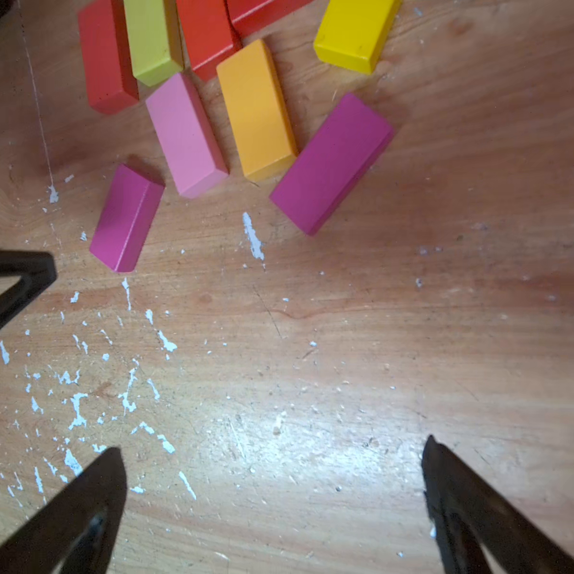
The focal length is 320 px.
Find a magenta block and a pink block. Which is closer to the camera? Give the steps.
Magenta block: pixel (352, 138), depth ≈ 15.2 cm
Pink block: pixel (174, 104), depth ≈ 18.9 cm
Compare the depths: 15.2 < 18.9
Closer to the camera: magenta block
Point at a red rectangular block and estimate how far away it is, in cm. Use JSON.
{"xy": [212, 40], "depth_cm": 17.9}
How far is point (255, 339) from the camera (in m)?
0.192
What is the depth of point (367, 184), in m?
0.166
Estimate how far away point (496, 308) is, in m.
0.146
